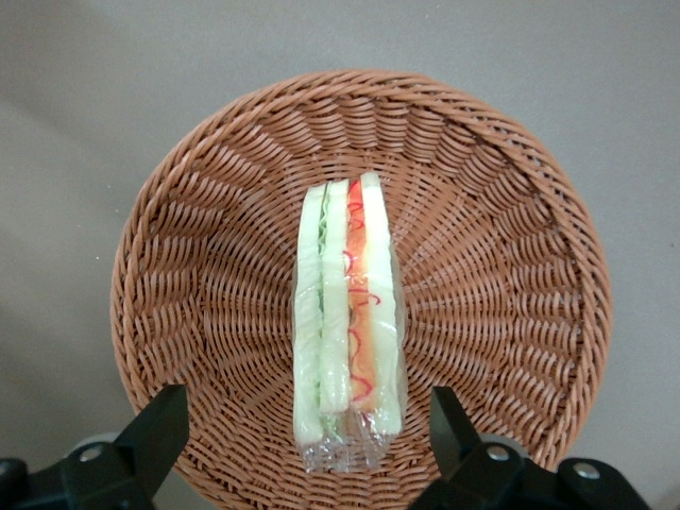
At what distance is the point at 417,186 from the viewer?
268 millimetres

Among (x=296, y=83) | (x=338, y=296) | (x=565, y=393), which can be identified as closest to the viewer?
(x=338, y=296)

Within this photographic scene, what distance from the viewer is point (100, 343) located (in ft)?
1.024

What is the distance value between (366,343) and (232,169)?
140mm

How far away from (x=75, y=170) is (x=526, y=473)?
1.071ft

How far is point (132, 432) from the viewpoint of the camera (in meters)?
0.115

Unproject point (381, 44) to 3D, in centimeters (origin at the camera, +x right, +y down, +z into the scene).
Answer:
(2.6, -14.3, 27.1)

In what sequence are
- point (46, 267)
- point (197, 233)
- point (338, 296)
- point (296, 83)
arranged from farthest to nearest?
point (46, 267) → point (197, 233) → point (296, 83) → point (338, 296)

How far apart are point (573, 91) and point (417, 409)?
0.785 feet

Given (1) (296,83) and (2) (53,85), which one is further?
(2) (53,85)

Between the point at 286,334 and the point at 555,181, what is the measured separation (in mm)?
192

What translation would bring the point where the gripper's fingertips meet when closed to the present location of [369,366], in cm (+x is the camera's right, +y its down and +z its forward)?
(2.4, -0.6, 1.7)

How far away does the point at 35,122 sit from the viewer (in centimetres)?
28.9

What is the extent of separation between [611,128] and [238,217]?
255 millimetres

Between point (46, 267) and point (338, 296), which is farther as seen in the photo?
point (46, 267)

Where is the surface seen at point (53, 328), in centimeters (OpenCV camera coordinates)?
(-22.1, 5.2, 31.2)

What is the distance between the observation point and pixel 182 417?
5.68 inches

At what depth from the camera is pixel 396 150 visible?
264mm

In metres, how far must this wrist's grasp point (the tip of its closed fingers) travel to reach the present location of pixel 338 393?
0.014

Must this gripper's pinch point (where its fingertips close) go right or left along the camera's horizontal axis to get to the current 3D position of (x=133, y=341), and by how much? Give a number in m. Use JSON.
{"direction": "left", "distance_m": 0.117}

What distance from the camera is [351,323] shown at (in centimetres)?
19.1

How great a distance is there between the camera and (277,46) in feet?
0.899

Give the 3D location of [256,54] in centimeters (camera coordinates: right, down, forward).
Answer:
(-5.8, -13.8, 27.6)

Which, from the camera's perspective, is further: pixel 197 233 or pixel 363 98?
pixel 197 233

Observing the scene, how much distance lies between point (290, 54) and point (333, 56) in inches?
1.12

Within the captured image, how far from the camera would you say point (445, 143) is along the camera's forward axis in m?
0.242

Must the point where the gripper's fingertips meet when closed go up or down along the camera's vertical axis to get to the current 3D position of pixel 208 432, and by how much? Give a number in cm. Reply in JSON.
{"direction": "down", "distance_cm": 6.5}
